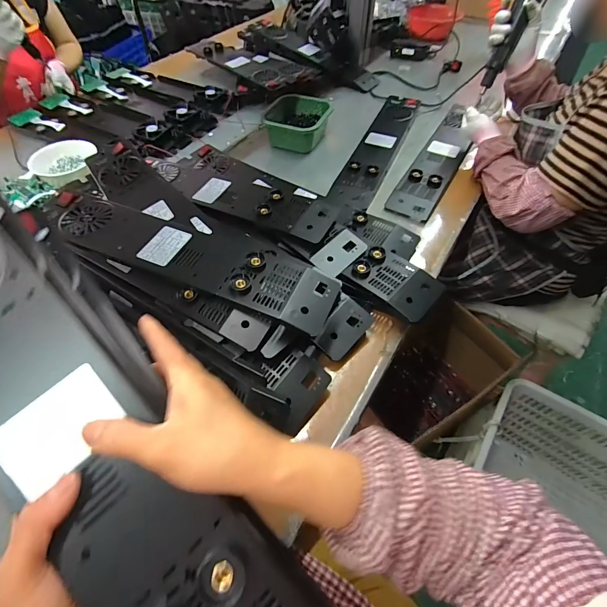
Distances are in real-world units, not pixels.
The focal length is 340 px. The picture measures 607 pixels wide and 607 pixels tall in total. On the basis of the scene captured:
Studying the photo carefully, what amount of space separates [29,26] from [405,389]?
61.57 inches

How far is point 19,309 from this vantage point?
241 millimetres

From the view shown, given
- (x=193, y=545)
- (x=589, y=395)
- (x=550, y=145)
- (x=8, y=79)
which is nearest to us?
(x=193, y=545)

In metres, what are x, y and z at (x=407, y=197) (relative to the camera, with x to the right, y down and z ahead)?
(0.226, -0.229, 0.727)

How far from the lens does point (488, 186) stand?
712mm

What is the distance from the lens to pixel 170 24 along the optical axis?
180.5 cm

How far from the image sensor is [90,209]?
543 mm

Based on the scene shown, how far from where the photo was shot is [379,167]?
788mm

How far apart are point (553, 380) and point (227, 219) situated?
1.372 metres

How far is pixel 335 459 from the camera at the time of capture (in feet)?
0.793

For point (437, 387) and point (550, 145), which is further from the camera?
point (437, 387)

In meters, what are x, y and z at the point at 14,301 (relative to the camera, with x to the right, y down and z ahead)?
(-0.208, -0.001, 0.242)

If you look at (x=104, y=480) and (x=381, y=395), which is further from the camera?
(x=381, y=395)

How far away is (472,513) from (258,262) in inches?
14.40

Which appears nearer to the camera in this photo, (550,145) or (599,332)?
(550,145)

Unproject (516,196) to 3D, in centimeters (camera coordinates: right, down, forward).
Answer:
(40.5, -20.4, 64.1)

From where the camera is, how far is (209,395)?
0.235 meters

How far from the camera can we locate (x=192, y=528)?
223mm

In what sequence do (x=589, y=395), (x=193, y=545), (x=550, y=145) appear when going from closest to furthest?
(x=193, y=545) → (x=550, y=145) → (x=589, y=395)

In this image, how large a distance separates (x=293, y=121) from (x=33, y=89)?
0.834 m

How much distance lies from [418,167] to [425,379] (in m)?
0.673

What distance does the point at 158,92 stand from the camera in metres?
1.110

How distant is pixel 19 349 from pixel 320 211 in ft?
1.576
